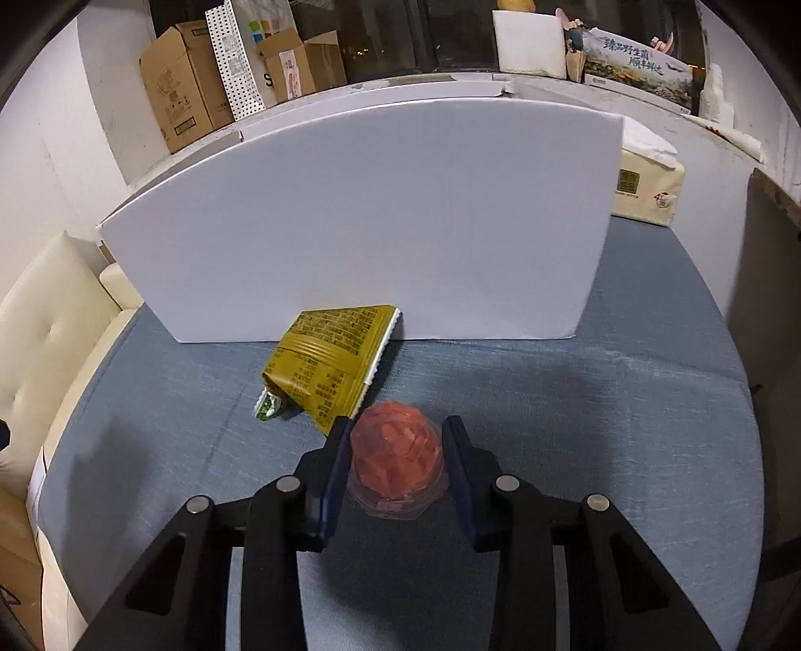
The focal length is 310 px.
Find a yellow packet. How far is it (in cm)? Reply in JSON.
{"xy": [324, 362], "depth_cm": 13.6}
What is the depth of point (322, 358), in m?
0.137
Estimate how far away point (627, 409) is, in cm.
12.0
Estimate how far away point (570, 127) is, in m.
0.070
